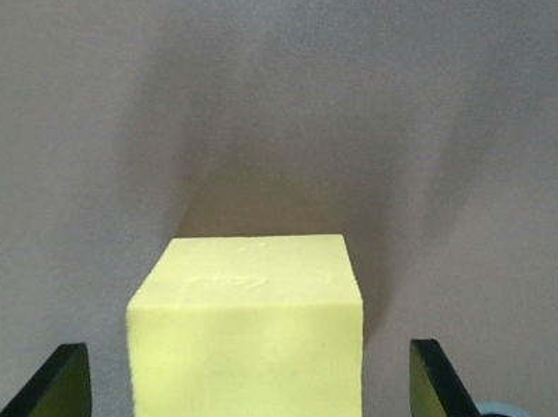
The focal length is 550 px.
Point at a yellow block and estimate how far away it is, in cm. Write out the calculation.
Location: (246, 344)
Edges: (131, 361), (360, 361)
Size in the image = 360 - 131 = 229 px
True size ≈ 6.1 cm
Distance = focal length × true size / size in the image = 550 × 6.1 / 229 = 14.7 cm
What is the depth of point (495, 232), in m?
0.20
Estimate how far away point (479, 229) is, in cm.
19.7
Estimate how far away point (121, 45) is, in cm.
18.7
